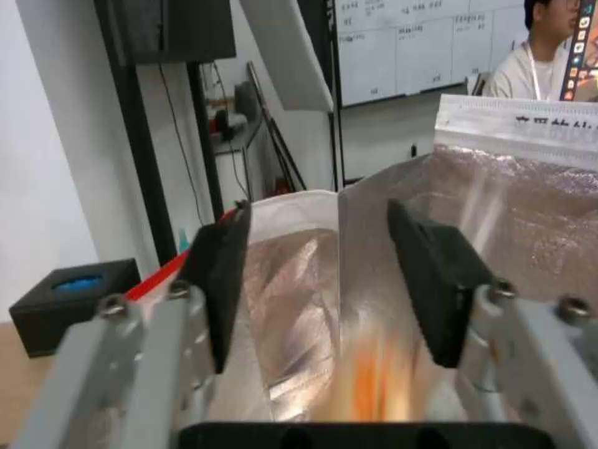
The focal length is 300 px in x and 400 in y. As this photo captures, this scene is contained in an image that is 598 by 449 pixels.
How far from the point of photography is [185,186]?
3.995 ft

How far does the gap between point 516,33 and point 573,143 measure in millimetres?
2989

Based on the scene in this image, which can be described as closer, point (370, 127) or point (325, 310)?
point (325, 310)

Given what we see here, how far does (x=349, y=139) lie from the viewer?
2.79 m

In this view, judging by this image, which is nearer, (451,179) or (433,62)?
(451,179)

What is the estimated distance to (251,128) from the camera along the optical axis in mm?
2208

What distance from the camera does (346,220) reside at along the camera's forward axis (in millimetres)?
253

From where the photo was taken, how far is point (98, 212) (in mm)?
736

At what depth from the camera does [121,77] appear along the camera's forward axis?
701mm

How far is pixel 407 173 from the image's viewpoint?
236 mm

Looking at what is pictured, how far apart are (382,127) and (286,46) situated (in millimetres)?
1482

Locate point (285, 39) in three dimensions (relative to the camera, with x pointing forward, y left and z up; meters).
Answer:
(1.489, 0.068, 0.687)

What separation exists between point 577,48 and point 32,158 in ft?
4.94

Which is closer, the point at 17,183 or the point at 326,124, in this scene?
the point at 17,183

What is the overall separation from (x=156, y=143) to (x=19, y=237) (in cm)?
43.5

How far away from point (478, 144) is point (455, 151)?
1.5 cm

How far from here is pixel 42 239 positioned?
700 millimetres

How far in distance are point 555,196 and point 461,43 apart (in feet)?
9.01

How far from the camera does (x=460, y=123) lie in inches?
8.64

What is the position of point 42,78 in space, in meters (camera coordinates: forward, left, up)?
(0.600, 0.511, 0.220)

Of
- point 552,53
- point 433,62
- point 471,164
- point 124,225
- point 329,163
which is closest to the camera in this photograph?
point 471,164

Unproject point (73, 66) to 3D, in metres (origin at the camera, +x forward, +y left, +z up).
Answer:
(0.673, 0.505, 0.267)

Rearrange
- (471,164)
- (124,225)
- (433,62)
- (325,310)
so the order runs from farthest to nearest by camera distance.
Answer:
(433,62), (124,225), (325,310), (471,164)
